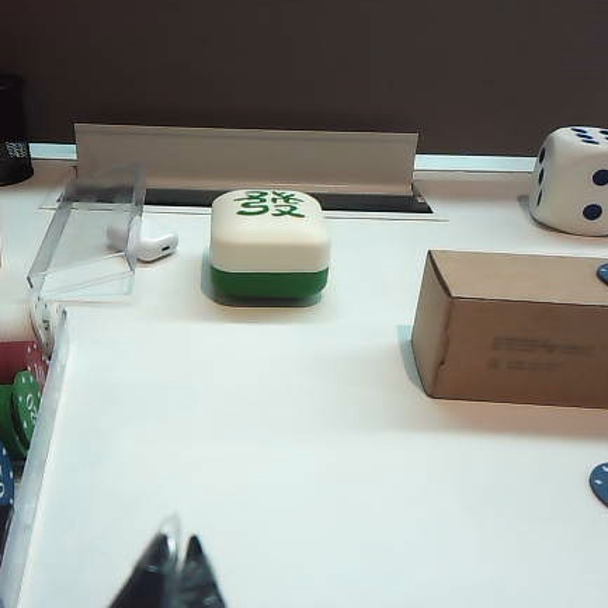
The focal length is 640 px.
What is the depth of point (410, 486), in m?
0.31
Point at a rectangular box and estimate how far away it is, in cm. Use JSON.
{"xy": [513, 329], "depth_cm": 34.9}
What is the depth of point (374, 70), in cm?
69.6
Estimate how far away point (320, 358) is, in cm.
40.7
